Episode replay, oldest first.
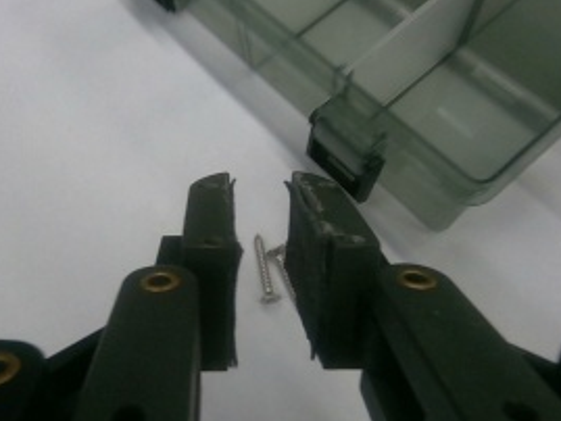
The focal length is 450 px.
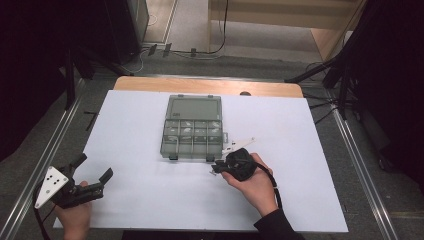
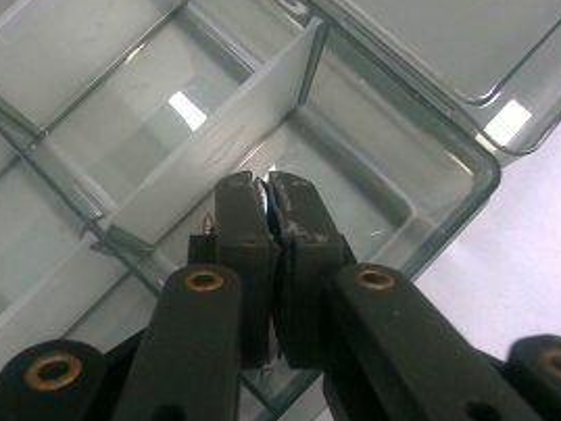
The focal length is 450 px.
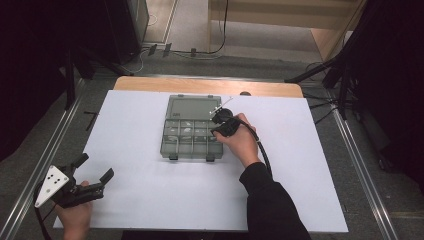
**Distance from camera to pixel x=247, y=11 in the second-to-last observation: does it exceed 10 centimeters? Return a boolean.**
True

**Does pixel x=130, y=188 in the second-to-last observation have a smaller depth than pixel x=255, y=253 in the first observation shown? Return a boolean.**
True

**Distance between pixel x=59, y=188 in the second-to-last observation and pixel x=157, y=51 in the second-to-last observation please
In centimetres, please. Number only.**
5.1

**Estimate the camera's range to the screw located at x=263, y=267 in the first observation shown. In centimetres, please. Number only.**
15.5

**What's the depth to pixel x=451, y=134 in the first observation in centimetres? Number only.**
17.0

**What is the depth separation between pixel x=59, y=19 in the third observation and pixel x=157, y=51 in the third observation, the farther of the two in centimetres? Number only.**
3.2

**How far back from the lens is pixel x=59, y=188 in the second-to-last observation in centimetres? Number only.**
12.3

